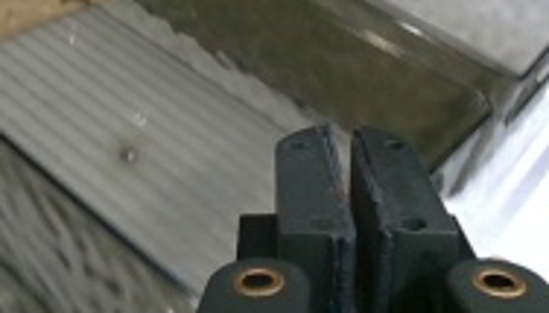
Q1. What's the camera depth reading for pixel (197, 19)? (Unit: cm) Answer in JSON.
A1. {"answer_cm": 34.5}

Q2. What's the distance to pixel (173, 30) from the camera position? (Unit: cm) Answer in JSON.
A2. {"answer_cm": 36.4}

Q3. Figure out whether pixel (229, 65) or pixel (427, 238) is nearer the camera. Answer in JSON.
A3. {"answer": "pixel (427, 238)"}

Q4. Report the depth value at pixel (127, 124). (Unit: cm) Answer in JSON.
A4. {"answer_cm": 31.8}

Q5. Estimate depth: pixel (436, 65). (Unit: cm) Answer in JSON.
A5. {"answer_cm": 27.3}

